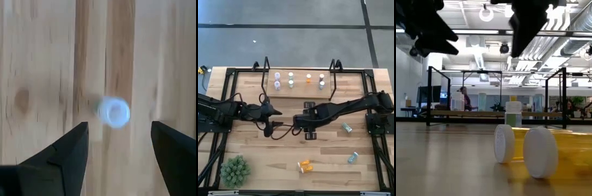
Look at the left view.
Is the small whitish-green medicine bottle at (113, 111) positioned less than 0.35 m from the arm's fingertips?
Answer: yes
